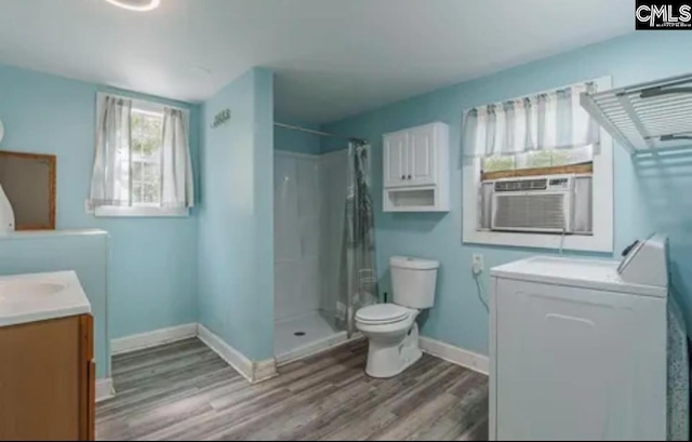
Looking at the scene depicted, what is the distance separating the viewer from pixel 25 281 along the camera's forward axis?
74.6 inches

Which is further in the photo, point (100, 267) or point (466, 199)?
point (466, 199)

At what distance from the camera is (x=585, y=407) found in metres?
0.71

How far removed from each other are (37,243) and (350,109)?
2.63 metres

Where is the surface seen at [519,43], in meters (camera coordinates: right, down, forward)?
(1.03, -1.05, 2.14)

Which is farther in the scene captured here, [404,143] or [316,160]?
[316,160]

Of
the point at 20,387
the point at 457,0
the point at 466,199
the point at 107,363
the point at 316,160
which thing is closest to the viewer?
the point at 20,387

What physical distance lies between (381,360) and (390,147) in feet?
5.65

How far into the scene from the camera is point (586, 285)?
4.46 feet

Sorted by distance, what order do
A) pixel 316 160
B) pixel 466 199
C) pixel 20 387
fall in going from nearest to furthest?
1. pixel 20 387
2. pixel 466 199
3. pixel 316 160

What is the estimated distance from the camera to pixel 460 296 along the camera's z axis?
9.16 feet

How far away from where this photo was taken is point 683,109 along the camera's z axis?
1378mm

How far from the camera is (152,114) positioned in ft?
10.2

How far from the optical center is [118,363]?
271cm

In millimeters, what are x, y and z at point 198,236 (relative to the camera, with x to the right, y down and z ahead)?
(-1382, 142, 3381)

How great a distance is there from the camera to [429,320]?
9.82ft

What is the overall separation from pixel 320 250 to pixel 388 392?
2379 mm

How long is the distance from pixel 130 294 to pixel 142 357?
534 mm

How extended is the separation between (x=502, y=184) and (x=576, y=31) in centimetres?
99

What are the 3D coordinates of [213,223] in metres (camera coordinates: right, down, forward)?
(-1.14, 0.02, 3.11)

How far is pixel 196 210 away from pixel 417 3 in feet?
8.49

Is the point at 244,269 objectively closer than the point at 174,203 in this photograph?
Yes

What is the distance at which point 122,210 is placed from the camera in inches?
117
